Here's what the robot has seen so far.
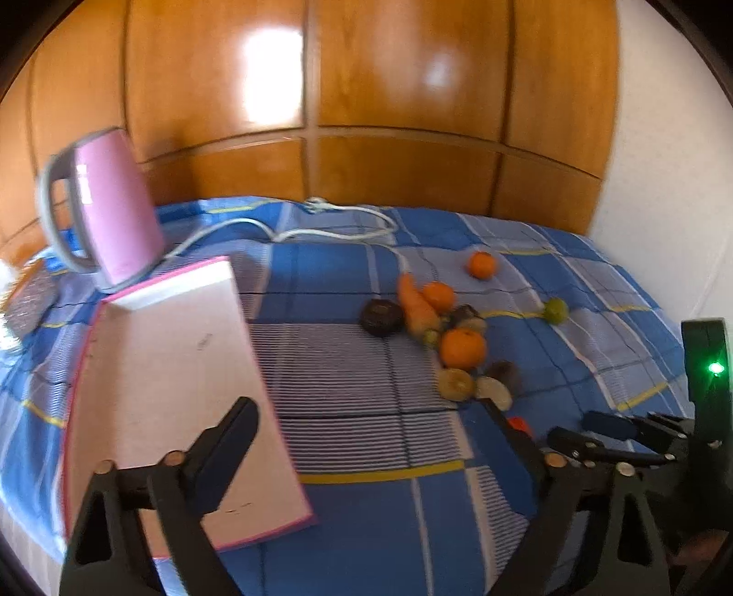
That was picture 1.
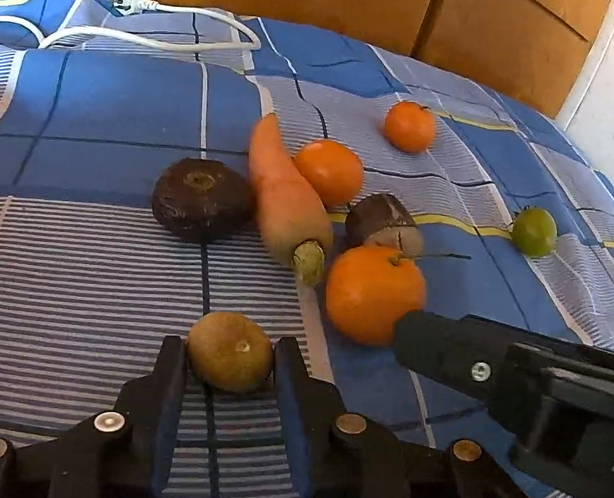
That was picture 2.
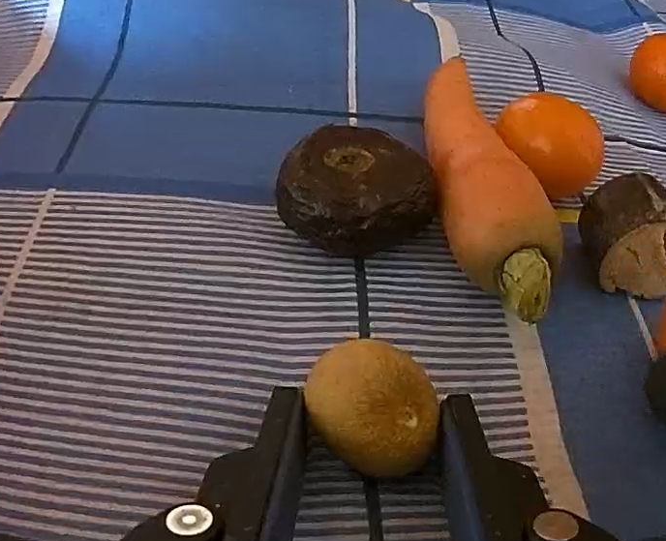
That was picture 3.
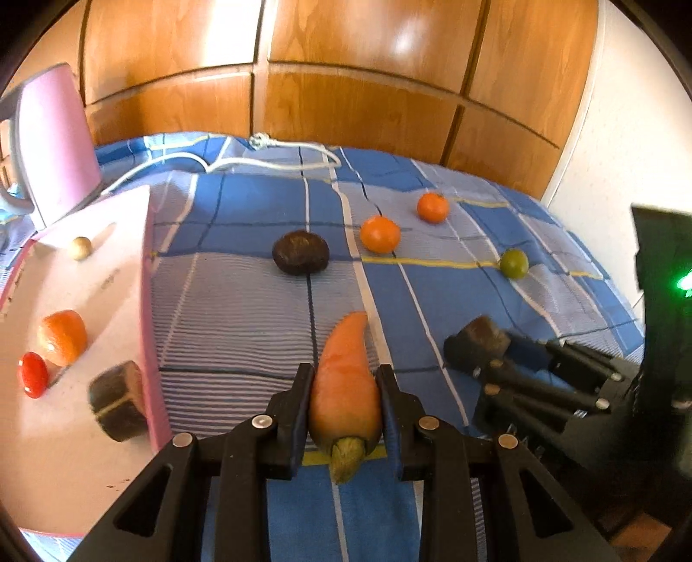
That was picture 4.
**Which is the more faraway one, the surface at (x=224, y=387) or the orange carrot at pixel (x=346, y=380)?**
surface at (x=224, y=387)

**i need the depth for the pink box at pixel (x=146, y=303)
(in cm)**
13.3

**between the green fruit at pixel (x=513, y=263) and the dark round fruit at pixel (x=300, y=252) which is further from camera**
green fruit

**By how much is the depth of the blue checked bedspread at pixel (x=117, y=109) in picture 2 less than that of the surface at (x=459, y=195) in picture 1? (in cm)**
32.9

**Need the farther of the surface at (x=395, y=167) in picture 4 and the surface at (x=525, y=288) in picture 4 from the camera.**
surface at (x=395, y=167) in picture 4

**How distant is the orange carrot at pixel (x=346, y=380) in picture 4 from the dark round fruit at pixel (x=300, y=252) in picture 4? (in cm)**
11.4

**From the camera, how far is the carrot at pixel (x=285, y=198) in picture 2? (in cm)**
16.1

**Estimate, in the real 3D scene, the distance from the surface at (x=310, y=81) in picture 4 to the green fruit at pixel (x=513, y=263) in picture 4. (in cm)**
42.1

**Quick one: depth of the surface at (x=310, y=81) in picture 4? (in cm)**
33.7

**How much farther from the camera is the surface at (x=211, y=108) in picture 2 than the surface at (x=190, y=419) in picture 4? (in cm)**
11.4

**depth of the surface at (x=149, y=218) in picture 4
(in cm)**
18.8

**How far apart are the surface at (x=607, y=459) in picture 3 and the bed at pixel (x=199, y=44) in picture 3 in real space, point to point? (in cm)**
20.4

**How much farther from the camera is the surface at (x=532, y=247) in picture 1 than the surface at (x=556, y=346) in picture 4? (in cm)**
31.6

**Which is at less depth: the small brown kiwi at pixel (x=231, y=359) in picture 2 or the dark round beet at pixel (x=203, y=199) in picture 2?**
small brown kiwi

